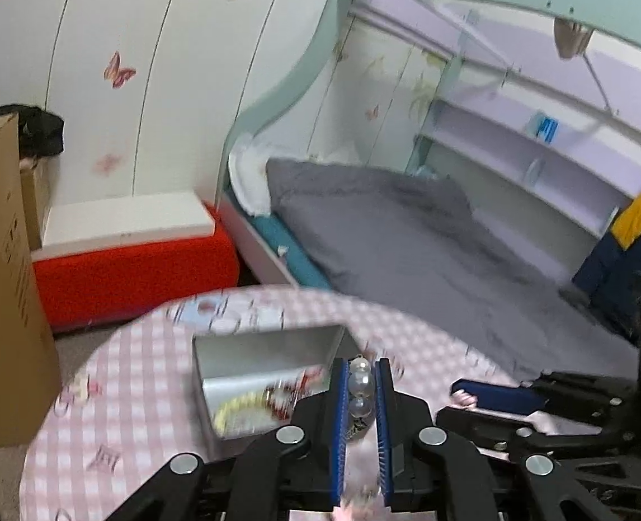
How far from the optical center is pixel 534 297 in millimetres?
1047

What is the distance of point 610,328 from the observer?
0.998 metres

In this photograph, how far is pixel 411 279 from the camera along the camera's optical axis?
980 mm

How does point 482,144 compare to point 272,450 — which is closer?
point 272,450

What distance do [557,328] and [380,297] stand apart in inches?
24.22

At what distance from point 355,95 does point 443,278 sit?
102.8cm

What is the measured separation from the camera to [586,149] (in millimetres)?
1191

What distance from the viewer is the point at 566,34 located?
0.565 meters

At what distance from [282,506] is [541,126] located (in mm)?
1768

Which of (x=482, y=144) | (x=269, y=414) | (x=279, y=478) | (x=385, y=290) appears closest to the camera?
(x=279, y=478)

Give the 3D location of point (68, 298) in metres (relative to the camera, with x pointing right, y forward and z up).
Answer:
(-0.836, 0.911, -0.106)

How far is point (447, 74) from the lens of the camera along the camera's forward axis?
1.718 m

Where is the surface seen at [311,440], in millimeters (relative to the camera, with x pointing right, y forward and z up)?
(-3, 78, -45)

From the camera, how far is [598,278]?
100.9cm

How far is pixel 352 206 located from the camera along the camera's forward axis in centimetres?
128.2

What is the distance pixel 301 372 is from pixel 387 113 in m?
1.680

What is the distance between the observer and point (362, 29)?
1331 millimetres

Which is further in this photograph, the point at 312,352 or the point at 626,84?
the point at 626,84

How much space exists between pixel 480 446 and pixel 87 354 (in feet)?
4.172

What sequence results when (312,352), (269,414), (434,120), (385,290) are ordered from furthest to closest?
(434,120) > (385,290) > (312,352) > (269,414)

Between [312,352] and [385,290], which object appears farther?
[385,290]

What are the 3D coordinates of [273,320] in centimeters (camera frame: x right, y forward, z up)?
(-5.5, 39.1, -6.8)

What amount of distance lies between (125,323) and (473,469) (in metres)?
1.357
